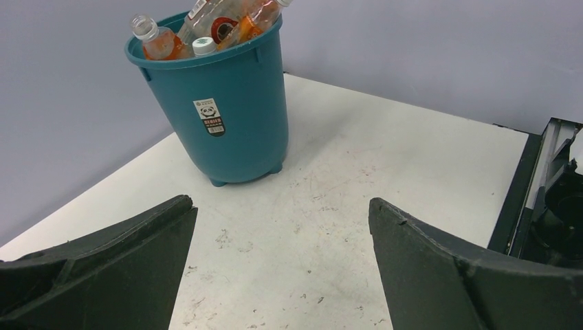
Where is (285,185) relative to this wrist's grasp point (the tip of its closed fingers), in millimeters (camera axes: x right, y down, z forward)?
(-3, 16, 421)

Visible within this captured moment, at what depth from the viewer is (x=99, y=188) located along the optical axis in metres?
0.64

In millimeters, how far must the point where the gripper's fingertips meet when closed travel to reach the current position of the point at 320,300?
310

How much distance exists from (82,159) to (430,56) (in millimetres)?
791

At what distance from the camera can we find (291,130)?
694 millimetres

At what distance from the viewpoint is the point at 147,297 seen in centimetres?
10.2

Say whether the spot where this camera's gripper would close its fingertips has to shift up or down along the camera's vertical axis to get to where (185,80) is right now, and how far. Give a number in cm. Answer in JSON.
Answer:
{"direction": "up", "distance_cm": 13.6}

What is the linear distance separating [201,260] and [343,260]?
8.91 inches

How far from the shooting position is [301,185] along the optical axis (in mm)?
568

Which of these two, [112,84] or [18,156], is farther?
[112,84]

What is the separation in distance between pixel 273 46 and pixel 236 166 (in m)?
0.21

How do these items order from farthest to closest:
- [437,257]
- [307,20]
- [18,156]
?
[307,20]
[18,156]
[437,257]

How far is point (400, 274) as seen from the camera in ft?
0.34

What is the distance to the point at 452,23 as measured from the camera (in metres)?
0.60

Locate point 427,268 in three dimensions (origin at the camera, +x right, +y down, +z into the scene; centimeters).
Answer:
(3.9, 2.8, 8.4)

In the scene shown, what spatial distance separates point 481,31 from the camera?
0.58m

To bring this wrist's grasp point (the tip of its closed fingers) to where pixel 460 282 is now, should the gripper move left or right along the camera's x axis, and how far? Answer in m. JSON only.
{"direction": "right", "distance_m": 0.044}

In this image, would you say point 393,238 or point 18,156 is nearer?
point 393,238

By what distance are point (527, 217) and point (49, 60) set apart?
2.747ft

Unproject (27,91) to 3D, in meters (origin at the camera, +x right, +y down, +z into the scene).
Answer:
(-0.459, -0.135, 0.514)

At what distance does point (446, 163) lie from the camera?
21.95 inches

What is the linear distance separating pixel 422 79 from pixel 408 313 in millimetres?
718

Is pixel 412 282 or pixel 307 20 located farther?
pixel 307 20

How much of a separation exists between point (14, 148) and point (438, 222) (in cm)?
74.2

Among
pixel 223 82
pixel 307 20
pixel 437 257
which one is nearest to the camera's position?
pixel 437 257

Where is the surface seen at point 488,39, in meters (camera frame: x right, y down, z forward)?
(0.390, -0.253, 0.577)

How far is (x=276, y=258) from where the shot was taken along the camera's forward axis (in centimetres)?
46.4
